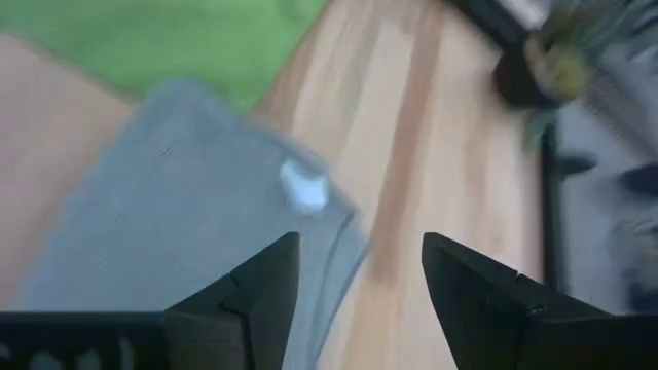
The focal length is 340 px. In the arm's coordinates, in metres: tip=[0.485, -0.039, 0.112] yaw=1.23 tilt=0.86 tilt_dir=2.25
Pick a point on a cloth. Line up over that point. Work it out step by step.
Cloth: at (179, 209)
Going straight down, the gripper lands at: (243, 272)
Gap right in the picture ≈ -0.043 m
Gap up in the picture ≈ 0.036 m
Picture right, in the arm's axes = (cos(yaw), sin(yaw)) = (cos(1.23), sin(1.23)) = (0.334, 0.942)
Picture up, in the arm's axes = (-sin(yaw), cos(yaw)) = (-0.942, 0.334)
Move = gap right × picture right + gap up × picture up = -0.043 × (0.334, 0.942) + 0.036 × (-0.942, 0.334) = (-0.048, -0.028) m
Goal = tip + move = (0.485, -0.039) + (-0.048, -0.028) = (0.437, -0.067) m
Length of the move = √((-0.048)² + (-0.028)²) = 0.056 m
Lined up already (within 0.02 m)? 0.056 ≥ 0.02, so no
